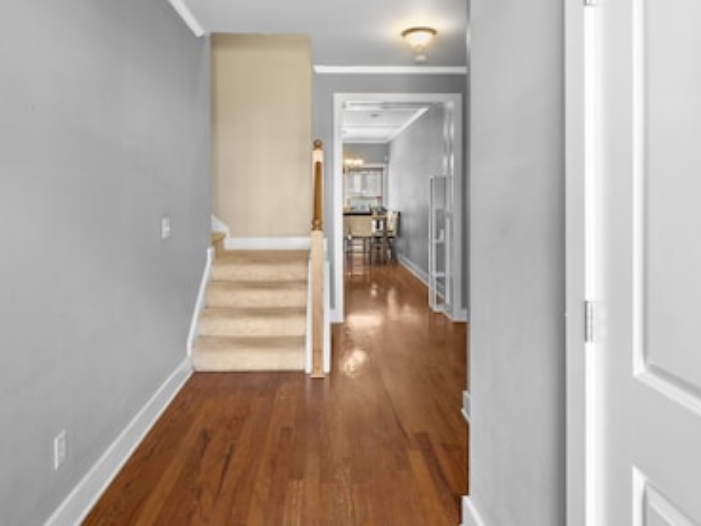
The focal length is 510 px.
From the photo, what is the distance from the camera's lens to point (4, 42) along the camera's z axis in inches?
58.6

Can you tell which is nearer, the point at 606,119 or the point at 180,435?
the point at 606,119

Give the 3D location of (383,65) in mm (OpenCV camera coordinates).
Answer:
(316, -1926, 4792)

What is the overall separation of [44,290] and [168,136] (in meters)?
1.54

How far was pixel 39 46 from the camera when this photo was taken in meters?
1.67

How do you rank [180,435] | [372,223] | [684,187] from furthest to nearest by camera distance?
[372,223] > [180,435] > [684,187]

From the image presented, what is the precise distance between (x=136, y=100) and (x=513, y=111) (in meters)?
1.94

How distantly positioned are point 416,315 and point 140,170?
3.56 m

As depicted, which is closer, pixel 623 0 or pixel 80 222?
pixel 623 0

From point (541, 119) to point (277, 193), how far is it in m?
4.26

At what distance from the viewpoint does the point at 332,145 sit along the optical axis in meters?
4.96

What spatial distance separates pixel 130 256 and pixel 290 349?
1549mm

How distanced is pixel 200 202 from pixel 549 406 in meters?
3.17

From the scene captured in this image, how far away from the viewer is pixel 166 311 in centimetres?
316

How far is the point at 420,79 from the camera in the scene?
496cm

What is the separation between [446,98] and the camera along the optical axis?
4.98 metres

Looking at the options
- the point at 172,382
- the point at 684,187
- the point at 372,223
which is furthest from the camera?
the point at 372,223

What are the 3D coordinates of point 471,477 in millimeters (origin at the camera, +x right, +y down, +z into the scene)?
(442, 778, 1962)

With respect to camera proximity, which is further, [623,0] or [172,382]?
[172,382]

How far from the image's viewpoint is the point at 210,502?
2.15m

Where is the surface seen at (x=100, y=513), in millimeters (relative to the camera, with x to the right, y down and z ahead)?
(-992, 975, 2075)

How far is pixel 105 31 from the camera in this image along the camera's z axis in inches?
85.0

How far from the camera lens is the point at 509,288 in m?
1.54
